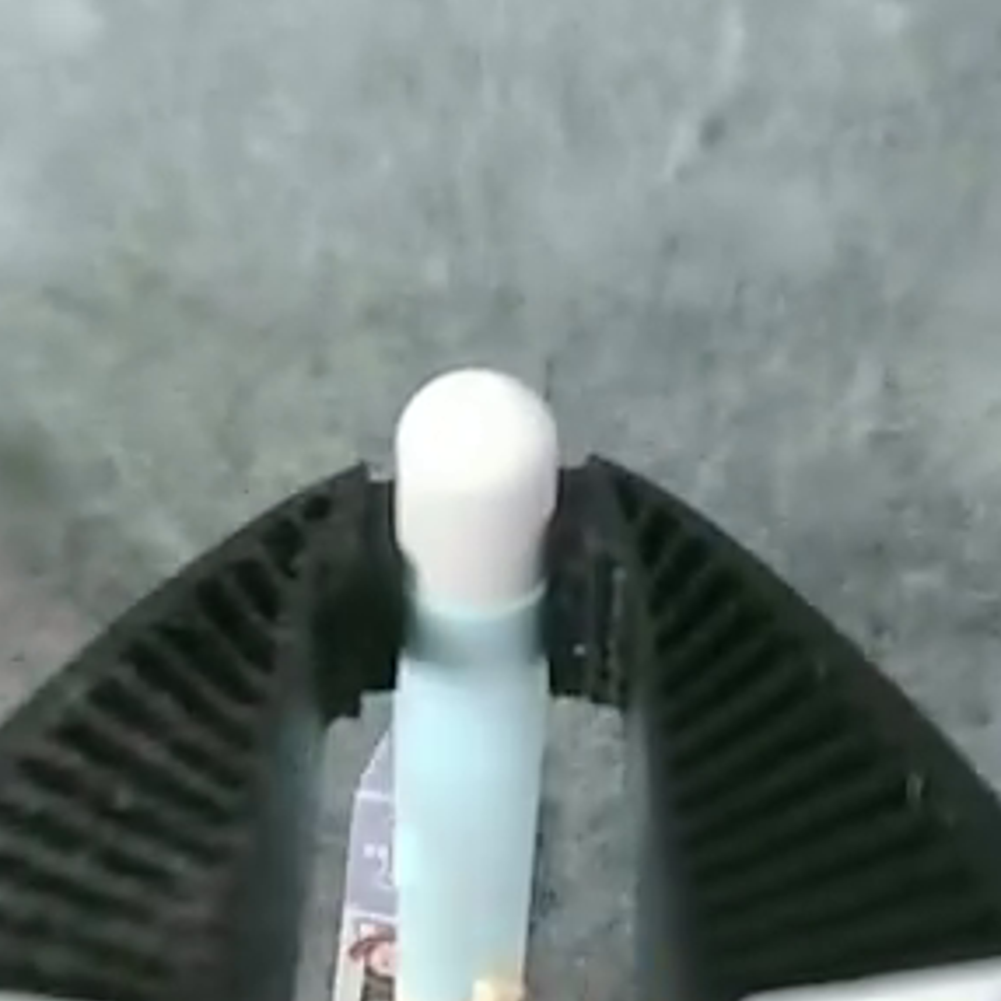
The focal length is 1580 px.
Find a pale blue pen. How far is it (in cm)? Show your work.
Location: (460, 782)
Edge pixels: (393, 767), (540, 769)
Apparent span = sqrt((540 - 393)^2 + (769 - 767)^2) = 147 px
Physical span ≈ 1.3 cm
Distance = focal length * physical span / apparent span = 1580 * 1.3 / 147 = 14.0 cm
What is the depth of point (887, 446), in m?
0.19
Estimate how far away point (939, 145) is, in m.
0.18
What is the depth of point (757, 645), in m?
0.11
